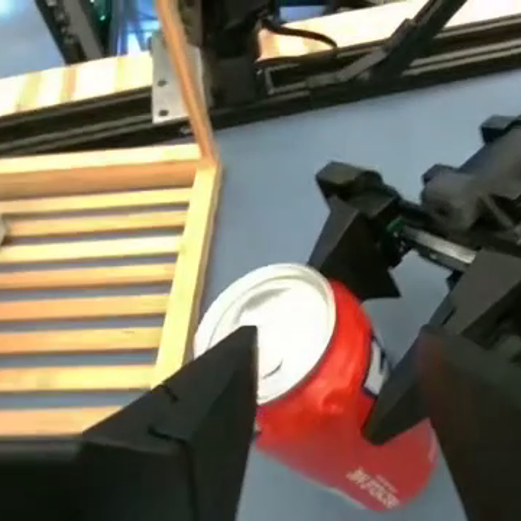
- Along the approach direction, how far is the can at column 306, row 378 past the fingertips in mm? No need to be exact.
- 23 mm
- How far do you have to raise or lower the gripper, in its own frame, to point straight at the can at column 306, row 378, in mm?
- Down by 25 mm
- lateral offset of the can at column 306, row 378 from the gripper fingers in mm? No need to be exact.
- Left by 7 mm
